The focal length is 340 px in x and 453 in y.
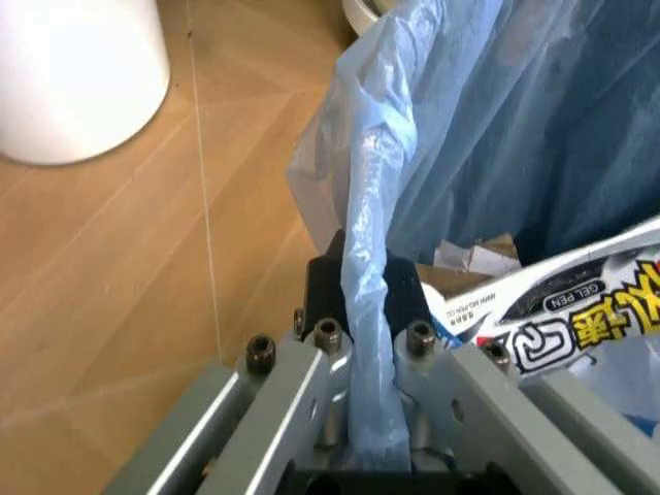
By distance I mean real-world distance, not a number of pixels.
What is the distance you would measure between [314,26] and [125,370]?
0.680m

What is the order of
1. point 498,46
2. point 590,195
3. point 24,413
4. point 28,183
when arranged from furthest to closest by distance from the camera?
1. point 28,183
2. point 24,413
3. point 590,195
4. point 498,46

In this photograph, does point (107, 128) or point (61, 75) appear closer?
point (61, 75)

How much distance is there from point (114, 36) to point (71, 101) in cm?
9.5

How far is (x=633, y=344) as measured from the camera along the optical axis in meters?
0.142

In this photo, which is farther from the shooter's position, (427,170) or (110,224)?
(110,224)

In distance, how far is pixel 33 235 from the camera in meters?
0.493

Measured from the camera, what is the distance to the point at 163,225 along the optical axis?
1.762 ft

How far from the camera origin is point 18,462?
0.395m

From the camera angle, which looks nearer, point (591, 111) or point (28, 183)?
point (591, 111)

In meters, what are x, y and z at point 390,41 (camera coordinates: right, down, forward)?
(0.022, -0.053, 0.115)

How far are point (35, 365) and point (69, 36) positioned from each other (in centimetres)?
32.8

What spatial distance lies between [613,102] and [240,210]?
19.58 inches

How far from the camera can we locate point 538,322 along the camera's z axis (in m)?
0.147

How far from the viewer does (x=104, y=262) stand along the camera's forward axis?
49.7 cm

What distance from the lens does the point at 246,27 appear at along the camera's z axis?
77.7 centimetres

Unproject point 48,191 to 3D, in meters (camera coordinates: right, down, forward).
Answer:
(-0.439, -0.067, 0.524)

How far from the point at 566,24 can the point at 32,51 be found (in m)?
0.564

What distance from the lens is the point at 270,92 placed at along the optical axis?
689 mm

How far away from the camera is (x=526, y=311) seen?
0.149 metres

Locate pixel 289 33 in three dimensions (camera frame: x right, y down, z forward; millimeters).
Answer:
(-89, -377, 783)

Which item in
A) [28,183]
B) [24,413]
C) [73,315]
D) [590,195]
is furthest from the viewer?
[28,183]

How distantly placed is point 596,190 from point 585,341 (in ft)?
0.231
